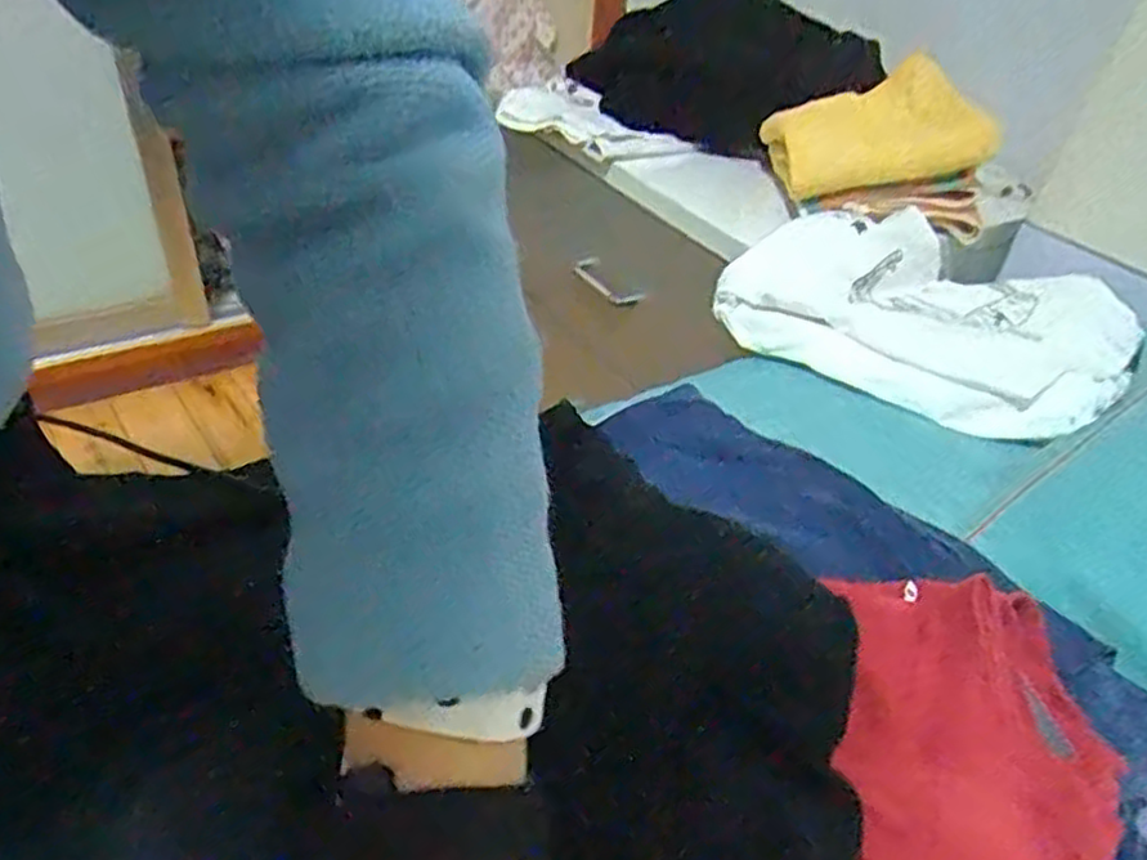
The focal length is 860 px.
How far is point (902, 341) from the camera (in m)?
0.707
